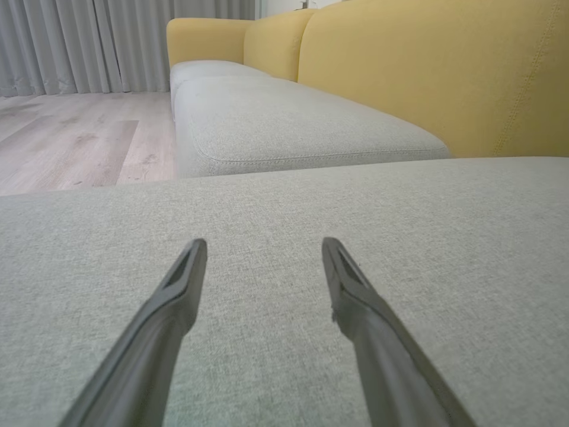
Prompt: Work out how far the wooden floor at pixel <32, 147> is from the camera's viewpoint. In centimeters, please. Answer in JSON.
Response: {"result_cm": 144.4}

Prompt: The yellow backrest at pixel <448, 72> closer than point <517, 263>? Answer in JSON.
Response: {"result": false}

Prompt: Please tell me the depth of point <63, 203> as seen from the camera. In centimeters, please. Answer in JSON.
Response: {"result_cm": 24.6}

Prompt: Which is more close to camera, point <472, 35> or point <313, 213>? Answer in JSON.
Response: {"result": "point <313, 213>"}

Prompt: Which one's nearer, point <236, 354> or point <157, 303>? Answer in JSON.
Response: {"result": "point <157, 303>"}

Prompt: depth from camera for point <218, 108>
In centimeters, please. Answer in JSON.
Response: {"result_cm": 71.1}

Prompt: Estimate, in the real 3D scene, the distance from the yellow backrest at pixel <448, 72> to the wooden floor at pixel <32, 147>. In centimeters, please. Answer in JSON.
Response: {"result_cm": 188.4}

